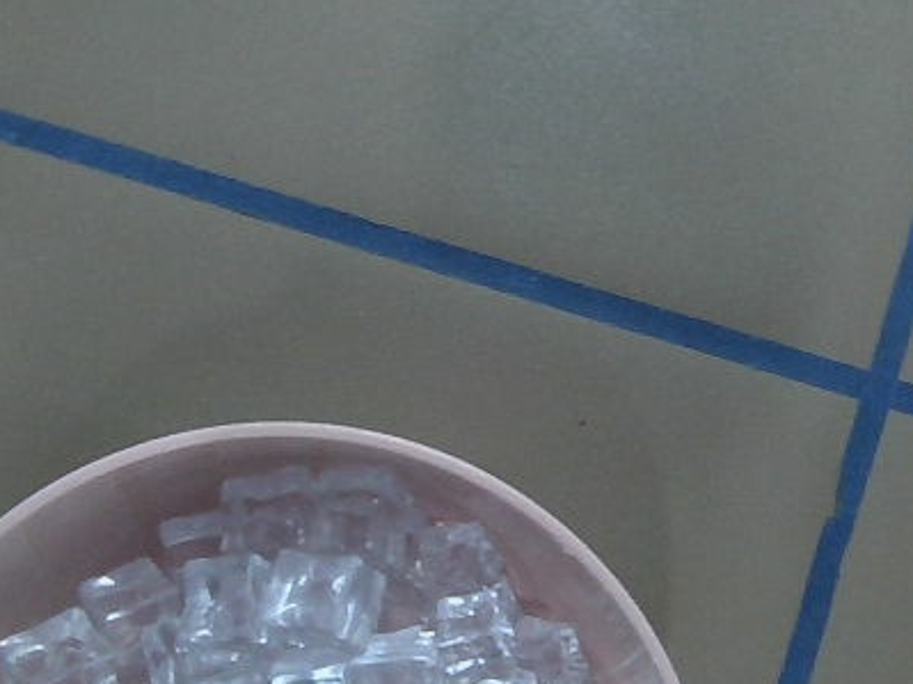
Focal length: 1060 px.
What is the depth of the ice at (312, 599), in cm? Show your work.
True size ≈ 3.1 cm
Edges: (263, 594), (381, 608)
Size in the image = √((381 − 263)² + (608 − 594)²) = 119 px
Depth = focal length × true size ÷ size in the image = 1060 × 3.1 ÷ 119 = 27.6 cm
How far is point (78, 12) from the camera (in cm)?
33.9
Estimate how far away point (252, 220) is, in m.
0.340
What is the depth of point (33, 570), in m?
0.269
